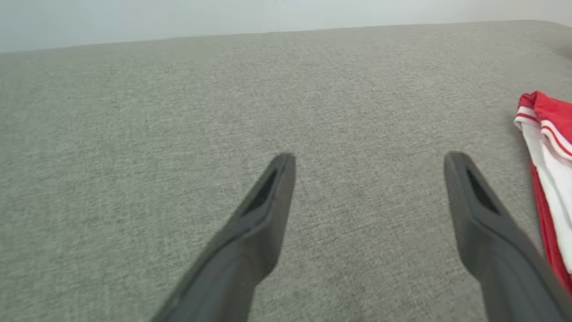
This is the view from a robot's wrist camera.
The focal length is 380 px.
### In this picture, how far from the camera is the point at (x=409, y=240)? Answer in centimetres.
17.8 cm

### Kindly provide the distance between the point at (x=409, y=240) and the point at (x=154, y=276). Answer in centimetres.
11.0 cm

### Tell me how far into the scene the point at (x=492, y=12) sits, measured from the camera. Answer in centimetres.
65.5 cm

